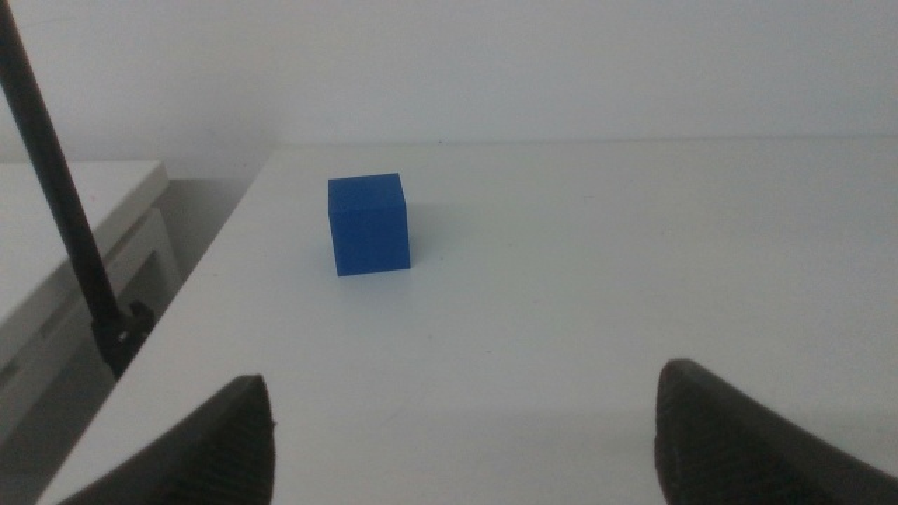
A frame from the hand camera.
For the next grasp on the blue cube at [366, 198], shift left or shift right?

Left

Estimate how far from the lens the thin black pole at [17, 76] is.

398 millimeters

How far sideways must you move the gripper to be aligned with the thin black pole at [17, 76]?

Left by 273 millimeters

